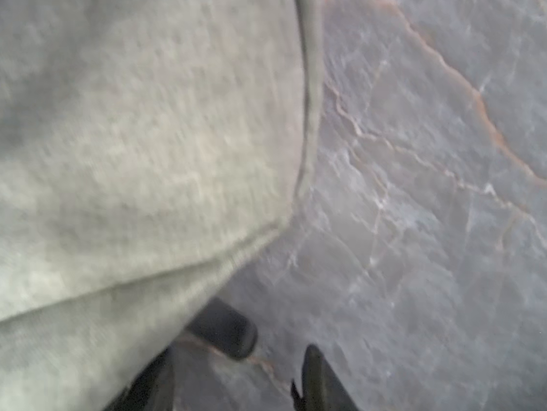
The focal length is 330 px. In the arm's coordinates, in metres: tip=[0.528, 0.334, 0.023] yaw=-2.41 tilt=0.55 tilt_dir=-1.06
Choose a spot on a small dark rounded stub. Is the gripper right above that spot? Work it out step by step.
Small dark rounded stub: at (222, 326)
Spot straight below the gripper: (228, 365)
Error right in the picture ≈ -0.002 m
Error up in the picture ≈ 0.011 m
Picture right, in the arm's axes = (cos(yaw), sin(yaw)) = (cos(-2.41), sin(-2.41)) = (-0.744, -0.668)
Picture up, in the arm's axes = (-sin(yaw), cos(yaw)) = (0.668, -0.744)
Move = error right × picture right + error up × picture up = -0.002 × (-0.744, -0.668) + 0.011 × (0.668, -0.744) = (0.009, -0.007) m
Target = tip + move = (0.528, 0.334) + (0.009, -0.007) = (0.537, 0.327) m
Distance to move = √(0.009² + (-0.007)²) = 0.011 m
Lined up (within 0.02 m)? 0.011 < 0.02, so yes
